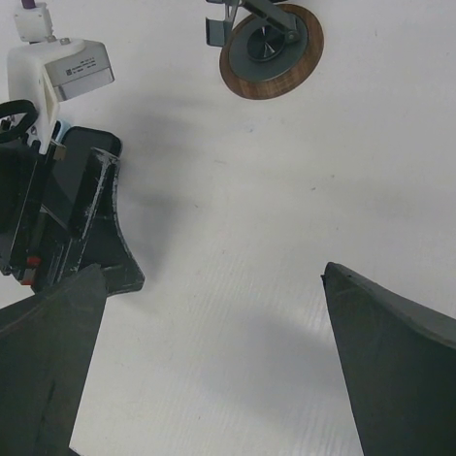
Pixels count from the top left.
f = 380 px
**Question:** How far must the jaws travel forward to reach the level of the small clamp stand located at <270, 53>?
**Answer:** 234 millimeters

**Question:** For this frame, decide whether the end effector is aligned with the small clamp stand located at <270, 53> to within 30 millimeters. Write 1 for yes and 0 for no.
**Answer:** 0

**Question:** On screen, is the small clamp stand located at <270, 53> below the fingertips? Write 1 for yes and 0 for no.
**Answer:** 0

